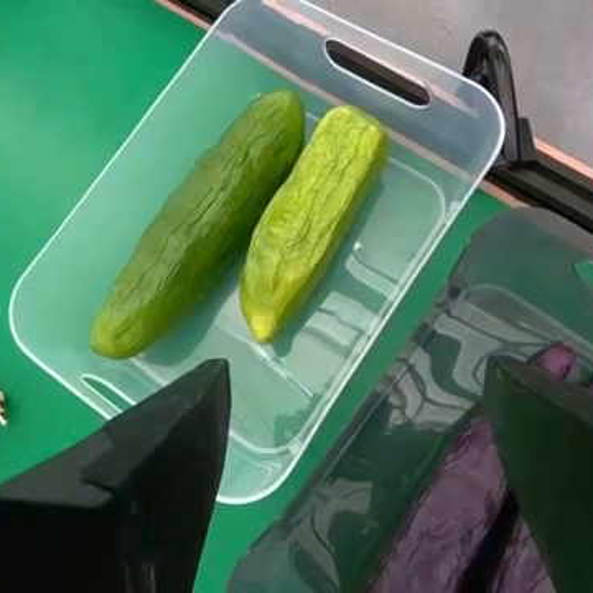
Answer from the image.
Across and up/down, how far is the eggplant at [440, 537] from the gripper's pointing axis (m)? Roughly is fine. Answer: In the tool frame, pointing the fingers straight at the eggplant at [440, 537] calls for a shift of 0.05 m to the right and 0.11 m down.
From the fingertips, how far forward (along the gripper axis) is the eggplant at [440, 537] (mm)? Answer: The approach depth from the fingertips to the eggplant at [440, 537] is about 70 mm.
